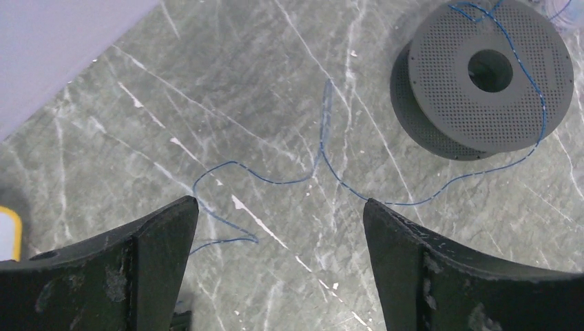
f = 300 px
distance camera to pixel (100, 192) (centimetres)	39
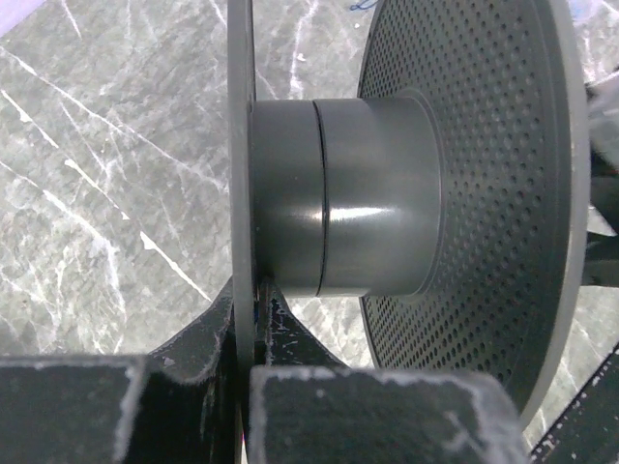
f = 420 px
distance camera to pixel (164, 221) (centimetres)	42
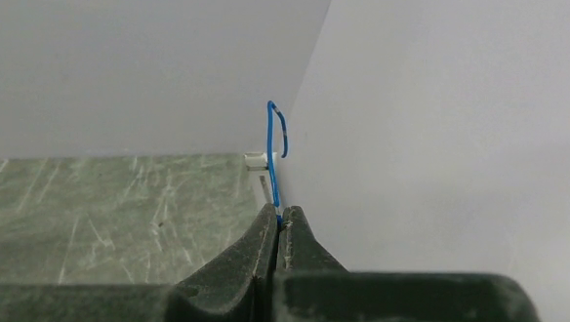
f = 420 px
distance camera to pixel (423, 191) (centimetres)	38
